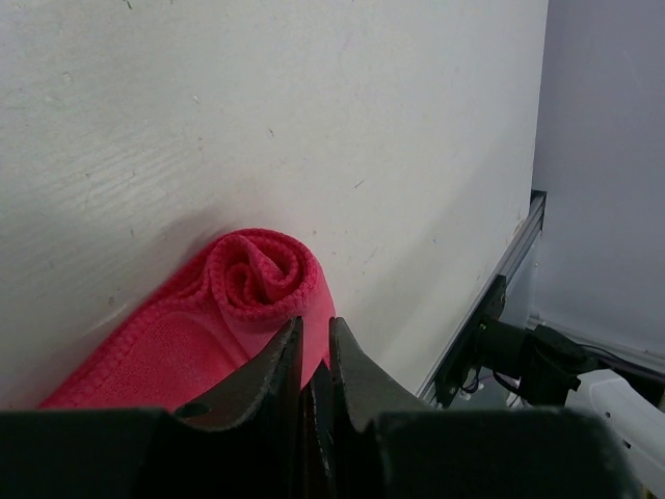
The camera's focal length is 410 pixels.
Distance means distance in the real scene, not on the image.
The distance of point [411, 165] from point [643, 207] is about forty-nine centimetres.
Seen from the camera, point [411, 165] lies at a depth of thirty-one centimetres.
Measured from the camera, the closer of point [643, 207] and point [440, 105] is point [440, 105].
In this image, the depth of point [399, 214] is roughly thirty-one centimetres.
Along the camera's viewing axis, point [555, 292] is seventy-eight centimetres out.
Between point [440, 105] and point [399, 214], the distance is nine centimetres.
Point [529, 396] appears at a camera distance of forty-seven centimetres.
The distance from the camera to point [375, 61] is twenty-four centimetres.
